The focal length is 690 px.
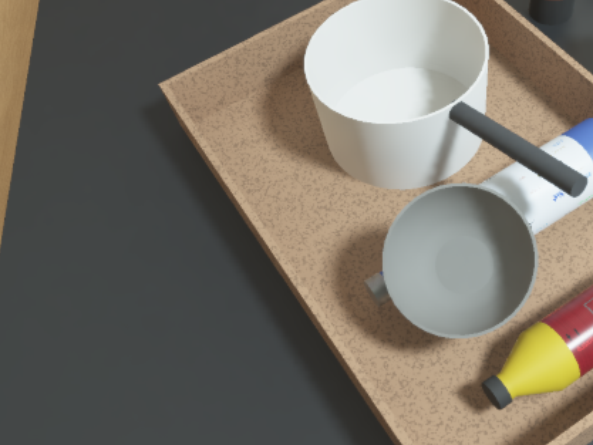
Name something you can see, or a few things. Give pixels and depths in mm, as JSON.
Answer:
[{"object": "bottle", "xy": [582, 333], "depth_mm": 578}, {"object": "bowl", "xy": [460, 260], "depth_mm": 650}]

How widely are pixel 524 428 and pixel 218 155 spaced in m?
0.49

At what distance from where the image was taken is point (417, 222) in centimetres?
64.9

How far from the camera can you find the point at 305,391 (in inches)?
26.78

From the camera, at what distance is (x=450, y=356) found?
66.2cm

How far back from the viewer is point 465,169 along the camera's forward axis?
2.572ft

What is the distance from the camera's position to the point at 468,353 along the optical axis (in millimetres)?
659

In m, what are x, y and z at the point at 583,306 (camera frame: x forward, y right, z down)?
(0.593, 0.261, 0.076)

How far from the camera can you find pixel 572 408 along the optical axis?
0.60 m

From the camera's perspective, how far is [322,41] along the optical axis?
804mm

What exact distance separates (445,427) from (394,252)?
0.565 ft

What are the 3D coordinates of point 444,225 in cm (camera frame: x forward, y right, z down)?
(65.6, 14.3, 0.3)

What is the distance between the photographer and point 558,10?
34.16 inches
